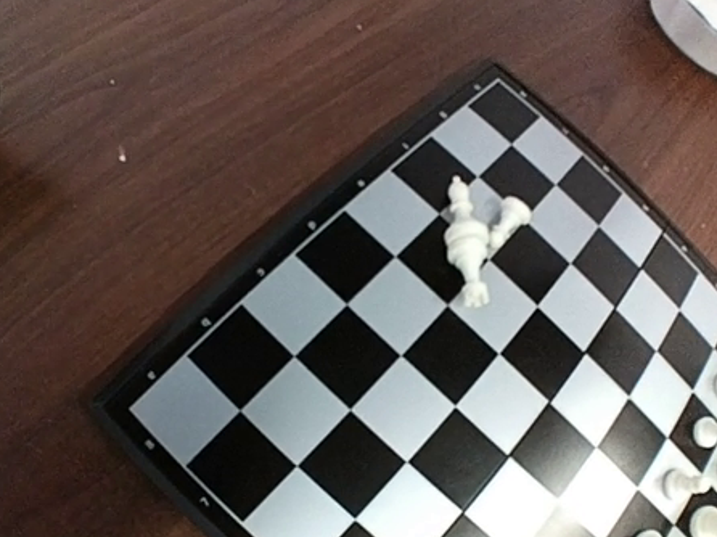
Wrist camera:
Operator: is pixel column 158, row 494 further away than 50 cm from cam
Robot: No
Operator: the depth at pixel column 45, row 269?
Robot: About 23.1 cm.
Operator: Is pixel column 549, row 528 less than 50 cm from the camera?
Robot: Yes
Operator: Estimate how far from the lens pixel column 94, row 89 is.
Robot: It's 27.0 cm away.
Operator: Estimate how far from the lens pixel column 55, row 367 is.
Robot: 21.6 cm from the camera.
